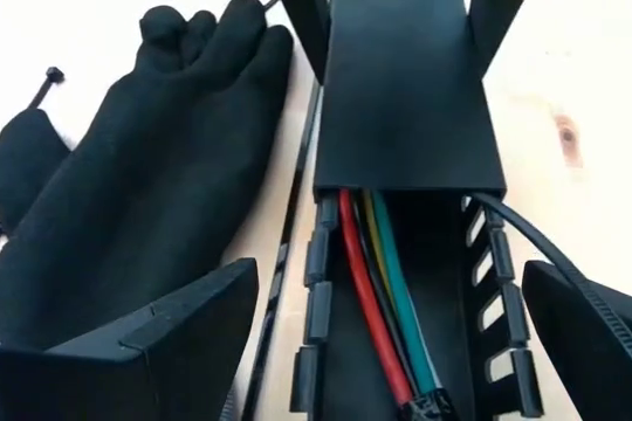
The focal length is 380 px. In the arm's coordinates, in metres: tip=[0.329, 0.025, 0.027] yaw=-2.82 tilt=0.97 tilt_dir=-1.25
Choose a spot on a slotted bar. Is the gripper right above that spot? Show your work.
Slotted bar: pixel (405, 352)
Where the gripper would land: (395, 287)
Gap right in the image: about 0.003 m
Gap up in the image: about -0.017 m
Image right, in the arm's axes = (cos(yaw), sin(yaw)) = (cos(-2.82), sin(-2.82)) = (-0.949, -0.316)
Image up, in the arm's axes = (-sin(yaw), cos(yaw)) = (0.316, -0.949)
Move = gap right * image right + gap up * image up = 0.003 * (-0.949, -0.316) + (-0.017) * (0.316, -0.949) = (-0.008, 0.015) m
Goal = tip + move = (0.329, 0.025) + (-0.008, 0.015) = (0.321, 0.040) m
Length of the move = sqrt((-0.008)^2 + 0.015^2) = 0.017 m
Lined up (within 0.02 m)? 0.017 < 0.02, so yes
